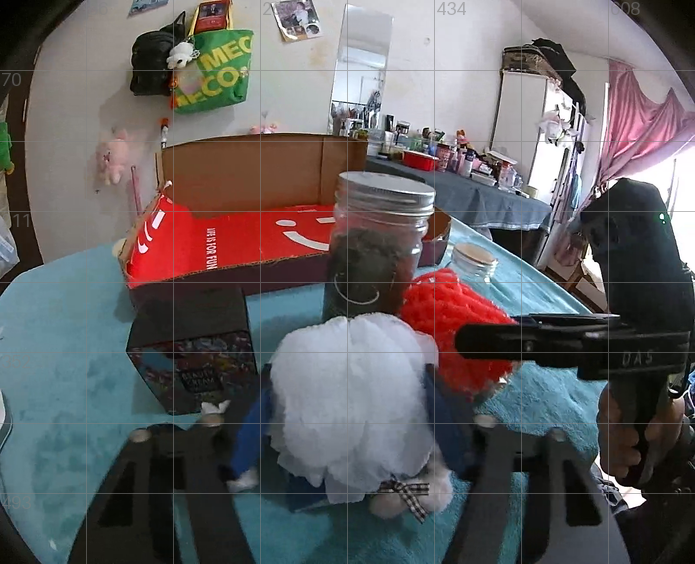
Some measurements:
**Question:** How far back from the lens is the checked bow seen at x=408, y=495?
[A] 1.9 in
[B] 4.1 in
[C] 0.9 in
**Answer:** [B] 4.1 in

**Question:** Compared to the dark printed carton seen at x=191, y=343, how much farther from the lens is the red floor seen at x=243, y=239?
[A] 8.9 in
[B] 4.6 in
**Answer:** [A] 8.9 in

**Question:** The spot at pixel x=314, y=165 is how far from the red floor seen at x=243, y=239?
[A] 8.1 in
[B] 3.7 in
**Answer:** [A] 8.1 in

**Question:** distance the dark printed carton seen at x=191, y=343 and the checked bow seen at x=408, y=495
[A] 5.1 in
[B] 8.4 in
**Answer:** [A] 5.1 in

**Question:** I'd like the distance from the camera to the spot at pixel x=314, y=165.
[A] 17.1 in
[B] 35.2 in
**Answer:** [A] 17.1 in

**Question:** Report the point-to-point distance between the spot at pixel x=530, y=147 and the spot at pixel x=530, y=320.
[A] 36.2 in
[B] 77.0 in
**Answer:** [B] 77.0 in

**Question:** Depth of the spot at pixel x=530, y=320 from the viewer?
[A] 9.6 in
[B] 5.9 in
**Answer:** [B] 5.9 in

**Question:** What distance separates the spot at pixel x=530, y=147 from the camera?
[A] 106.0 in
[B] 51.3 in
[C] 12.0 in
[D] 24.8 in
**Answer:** [B] 51.3 in

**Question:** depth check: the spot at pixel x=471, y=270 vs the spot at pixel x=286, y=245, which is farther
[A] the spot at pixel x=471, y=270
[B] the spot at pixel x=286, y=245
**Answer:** [B] the spot at pixel x=286, y=245

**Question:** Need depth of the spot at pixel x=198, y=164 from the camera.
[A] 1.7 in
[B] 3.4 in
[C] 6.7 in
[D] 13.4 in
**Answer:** [D] 13.4 in

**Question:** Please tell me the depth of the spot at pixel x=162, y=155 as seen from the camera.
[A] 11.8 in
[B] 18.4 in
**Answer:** [A] 11.8 in

